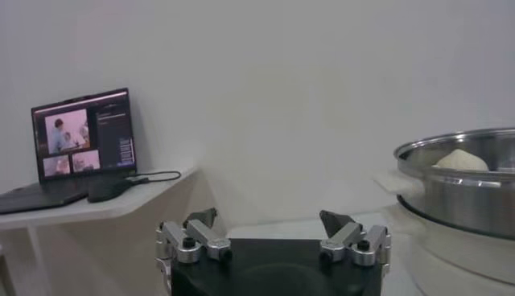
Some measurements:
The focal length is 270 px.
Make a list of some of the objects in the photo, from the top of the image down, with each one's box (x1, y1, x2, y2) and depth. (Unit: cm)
1. black laptop: [0, 88, 137, 214]; 83.3 cm
2. metal steamer pot: [374, 128, 515, 286]; 31.0 cm
3. black computer mouse: [87, 178, 137, 203]; 54.5 cm

